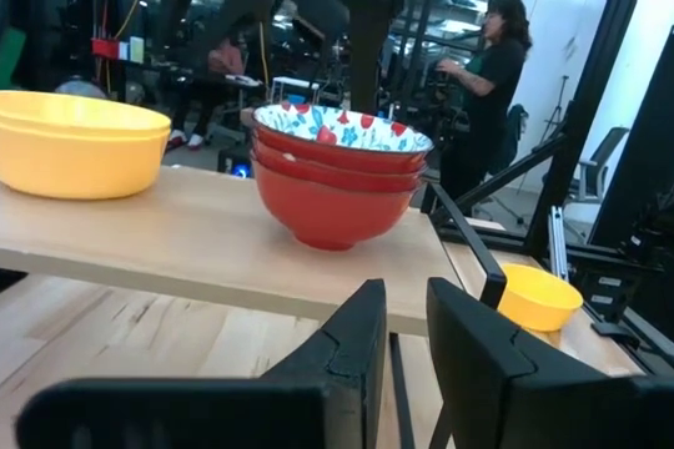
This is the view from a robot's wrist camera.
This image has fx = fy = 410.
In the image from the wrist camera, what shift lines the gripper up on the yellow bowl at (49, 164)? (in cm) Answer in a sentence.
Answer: Aligning the claw with the yellow bowl at (49, 164) in the gripper's frame takes 21.3cm to the left and 0.8cm up.
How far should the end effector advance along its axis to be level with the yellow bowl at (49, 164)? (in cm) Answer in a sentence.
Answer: In the pointing direction, the distance still to close between the jaws and the yellow bowl at (49, 164) is 15.1cm.
